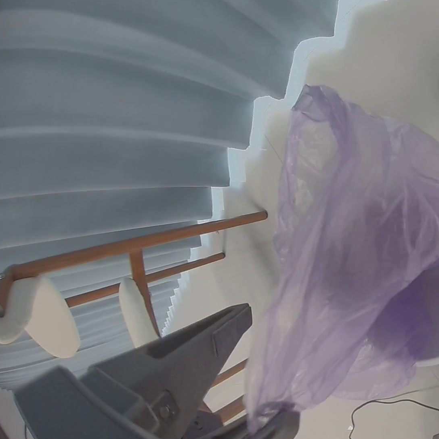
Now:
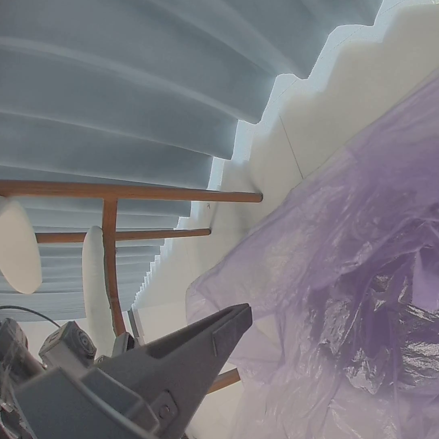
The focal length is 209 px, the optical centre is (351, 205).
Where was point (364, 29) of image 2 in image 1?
[325, 40]
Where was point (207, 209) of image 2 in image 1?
[217, 235]
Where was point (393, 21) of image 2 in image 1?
[352, 26]
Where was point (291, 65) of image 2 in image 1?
[266, 89]
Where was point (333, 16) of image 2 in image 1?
[294, 34]
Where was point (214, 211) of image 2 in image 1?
[224, 236]
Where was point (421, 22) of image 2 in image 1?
[377, 23]
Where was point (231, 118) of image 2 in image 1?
[220, 148]
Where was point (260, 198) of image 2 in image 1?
[265, 216]
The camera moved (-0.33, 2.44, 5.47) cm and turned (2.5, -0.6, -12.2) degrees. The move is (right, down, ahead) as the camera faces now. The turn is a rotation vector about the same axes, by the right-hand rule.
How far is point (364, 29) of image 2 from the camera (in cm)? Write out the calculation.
In image 1: (325, 40)
Lens distortion: too large to triangulate
Depth by eye ≈ 47.0 cm
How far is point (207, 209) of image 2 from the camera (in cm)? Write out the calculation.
In image 1: (217, 235)
Lens distortion: too large to triangulate
Depth by eye ≈ 74.6 cm
